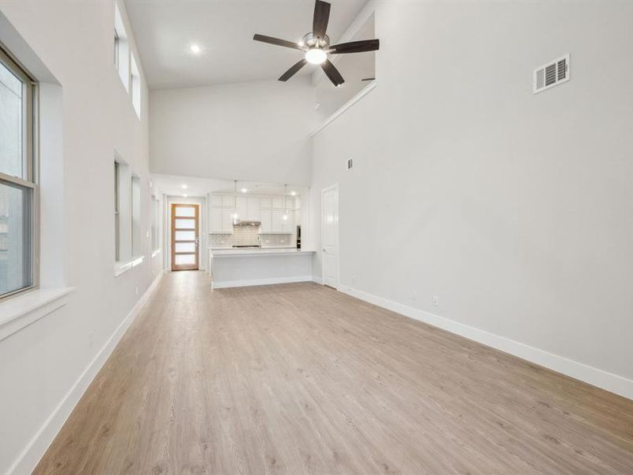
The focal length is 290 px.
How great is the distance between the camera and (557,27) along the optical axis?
2.44 m

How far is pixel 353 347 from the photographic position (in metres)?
3.05

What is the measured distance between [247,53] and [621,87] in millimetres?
5576

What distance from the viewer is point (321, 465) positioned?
148 cm

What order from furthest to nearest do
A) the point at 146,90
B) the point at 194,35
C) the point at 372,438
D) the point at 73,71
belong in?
1. the point at 146,90
2. the point at 194,35
3. the point at 73,71
4. the point at 372,438

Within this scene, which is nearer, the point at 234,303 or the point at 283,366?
the point at 283,366

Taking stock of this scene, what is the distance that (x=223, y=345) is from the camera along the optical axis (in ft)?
10.3

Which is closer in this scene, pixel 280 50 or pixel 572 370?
pixel 572 370

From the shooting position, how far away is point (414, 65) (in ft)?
13.3

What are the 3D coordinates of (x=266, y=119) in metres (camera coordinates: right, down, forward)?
(-1.23, -2.88, 7.00)

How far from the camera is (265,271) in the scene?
6989 millimetres

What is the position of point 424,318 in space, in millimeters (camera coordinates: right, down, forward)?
(1460, 1099, 3857)

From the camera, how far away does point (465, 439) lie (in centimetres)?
166

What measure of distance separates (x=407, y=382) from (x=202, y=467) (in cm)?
158

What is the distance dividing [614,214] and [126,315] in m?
5.10

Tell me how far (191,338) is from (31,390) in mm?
1905

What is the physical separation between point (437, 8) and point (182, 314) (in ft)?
18.2

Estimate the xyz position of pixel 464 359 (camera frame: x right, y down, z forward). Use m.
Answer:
(1.43, 1.17, 2.75)

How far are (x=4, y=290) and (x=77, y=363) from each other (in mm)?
870

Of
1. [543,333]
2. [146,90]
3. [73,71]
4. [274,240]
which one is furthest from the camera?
[274,240]

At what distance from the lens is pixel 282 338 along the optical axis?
10.9ft

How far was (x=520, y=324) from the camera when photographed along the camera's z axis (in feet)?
9.07

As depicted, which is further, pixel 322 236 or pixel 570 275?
pixel 322 236
